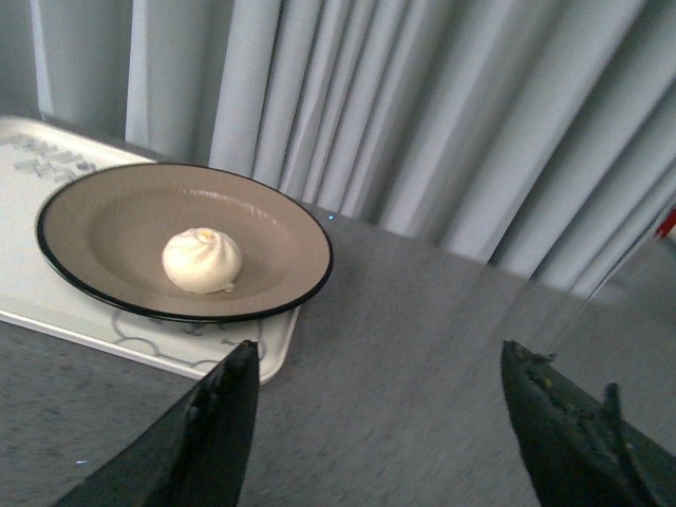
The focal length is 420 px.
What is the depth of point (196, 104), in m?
0.531
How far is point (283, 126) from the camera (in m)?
0.499
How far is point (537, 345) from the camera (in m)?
0.443
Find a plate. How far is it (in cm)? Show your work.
Position in the image: (107, 226)
Opposite edges: (36, 228), (331, 257)
Apparent span = √((331 - 36)² + (257 - 228)²) = 296 px
True span ≈ 22.7 cm
Depth = focal length · true span / apparent span = 420 · 22.7 / 296 = 32.2 cm
